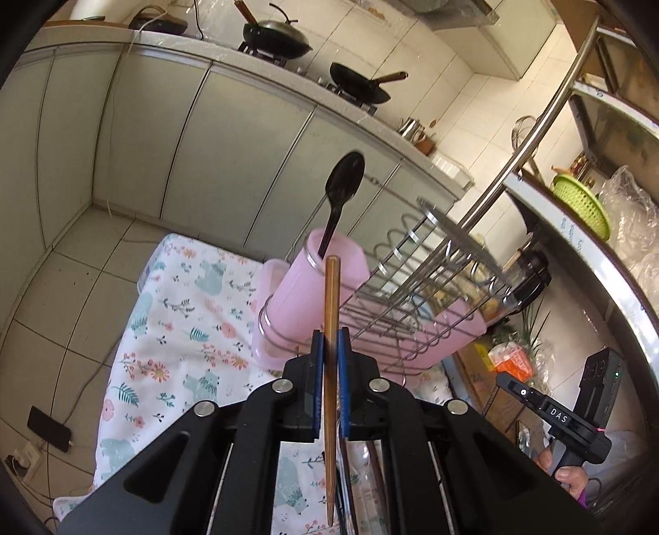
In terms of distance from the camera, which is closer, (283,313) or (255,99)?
(283,313)

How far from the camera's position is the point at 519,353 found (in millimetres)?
518

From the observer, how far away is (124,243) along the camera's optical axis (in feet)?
2.48

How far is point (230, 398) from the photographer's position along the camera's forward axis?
0.23 metres

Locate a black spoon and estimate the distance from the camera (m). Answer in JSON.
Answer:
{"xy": [343, 185], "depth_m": 0.215}

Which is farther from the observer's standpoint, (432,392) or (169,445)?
(432,392)

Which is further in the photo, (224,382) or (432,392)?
(432,392)

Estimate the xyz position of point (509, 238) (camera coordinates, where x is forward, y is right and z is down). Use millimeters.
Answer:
(806, 699, -130)

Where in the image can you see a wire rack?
[432,280]

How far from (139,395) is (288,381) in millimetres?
196

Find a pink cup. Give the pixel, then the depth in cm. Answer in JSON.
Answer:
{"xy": [300, 295], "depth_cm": 23.2}

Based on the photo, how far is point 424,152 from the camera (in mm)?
1193

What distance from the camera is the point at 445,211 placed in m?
1.11

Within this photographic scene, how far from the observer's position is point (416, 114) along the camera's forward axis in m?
1.26

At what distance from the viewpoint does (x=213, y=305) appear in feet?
0.95

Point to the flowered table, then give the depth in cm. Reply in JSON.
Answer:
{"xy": [185, 321], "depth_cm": 25.2}

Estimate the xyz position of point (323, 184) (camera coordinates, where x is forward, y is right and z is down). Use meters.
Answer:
(0.924, -0.022, -0.329)

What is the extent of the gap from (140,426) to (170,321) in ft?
0.41

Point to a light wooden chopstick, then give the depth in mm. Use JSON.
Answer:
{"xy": [330, 329], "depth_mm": 121}

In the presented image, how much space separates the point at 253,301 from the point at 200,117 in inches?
28.12

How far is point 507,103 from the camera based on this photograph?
848 mm

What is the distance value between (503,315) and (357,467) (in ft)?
1.68
